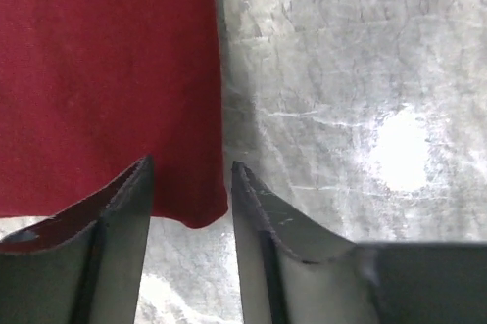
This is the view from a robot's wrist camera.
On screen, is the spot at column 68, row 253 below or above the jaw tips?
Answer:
Below.
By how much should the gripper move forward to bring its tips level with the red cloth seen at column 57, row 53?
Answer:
0.058 m.
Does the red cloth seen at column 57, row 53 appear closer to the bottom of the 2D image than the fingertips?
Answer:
No.
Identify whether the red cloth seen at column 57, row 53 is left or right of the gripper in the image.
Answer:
Left.
